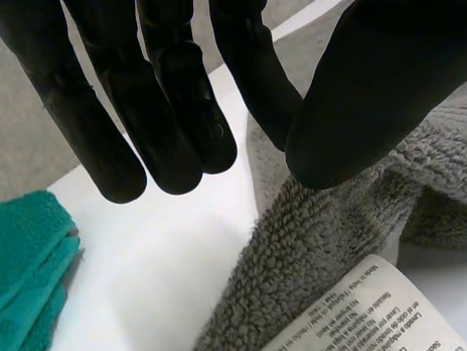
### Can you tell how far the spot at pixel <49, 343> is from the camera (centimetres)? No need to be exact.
26

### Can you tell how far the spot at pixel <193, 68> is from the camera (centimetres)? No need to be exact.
14

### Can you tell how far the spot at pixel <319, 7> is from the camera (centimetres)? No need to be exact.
73

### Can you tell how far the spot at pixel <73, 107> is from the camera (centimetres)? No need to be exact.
12

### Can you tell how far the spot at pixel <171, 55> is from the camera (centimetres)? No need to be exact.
14

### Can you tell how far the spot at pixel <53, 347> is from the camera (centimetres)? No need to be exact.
25

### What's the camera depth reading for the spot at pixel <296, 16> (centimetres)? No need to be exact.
75

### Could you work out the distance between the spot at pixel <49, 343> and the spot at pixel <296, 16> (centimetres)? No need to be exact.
68

